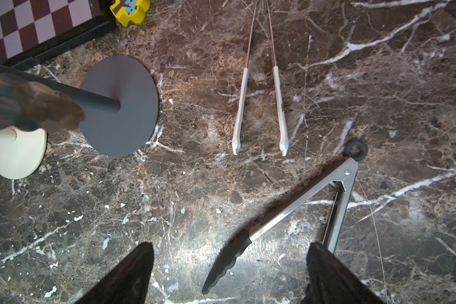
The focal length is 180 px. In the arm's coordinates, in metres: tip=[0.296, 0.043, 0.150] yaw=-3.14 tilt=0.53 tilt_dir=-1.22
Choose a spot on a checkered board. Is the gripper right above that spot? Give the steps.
Checkered board: pixel (32, 20)
Where the gripper would land: (251, 194)
Error right in the picture: about -0.319 m
Error up in the picture: about 0.232 m
Picture right, in the arm's axes = (cos(yaw), sin(yaw)) = (cos(-3.14), sin(-3.14)) = (-1.000, -0.002)
Picture up, in the arm's axes = (-sin(yaw), cos(yaw)) = (0.002, -1.000)
Move = error right * picture right + error up * picture up = -0.319 * (-1.000, -0.002) + 0.232 * (0.002, -1.000) = (0.319, -0.231) m
Goal = tip + move = (0.296, 0.043) + (0.319, -0.231) = (0.615, -0.188) m
Distance to move = sqrt(0.319^2 + (-0.231)^2) = 0.394 m
Lined up (within 0.02 m)? 0.394 >= 0.02, so no
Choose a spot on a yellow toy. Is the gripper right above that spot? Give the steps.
Yellow toy: pixel (129, 9)
Where the gripper would land: (251, 194)
Error right in the picture: about -0.168 m
Error up in the picture: about 0.236 m
Picture right, in the arm's axes = (cos(yaw), sin(yaw)) = (cos(-3.14), sin(-3.14)) = (-1.000, -0.002)
Picture up, in the arm's axes = (-sin(yaw), cos(yaw)) = (0.002, -1.000)
Move = error right * picture right + error up * picture up = -0.168 * (-1.000, -0.002) + 0.236 * (0.002, -1.000) = (0.168, -0.236) m
Goal = tip + move = (0.296, 0.043) + (0.168, -0.236) = (0.464, -0.193) m
Distance to move = sqrt(0.168^2 + (-0.236)^2) = 0.290 m
Lined up (within 0.02 m)? 0.290 >= 0.02, so no
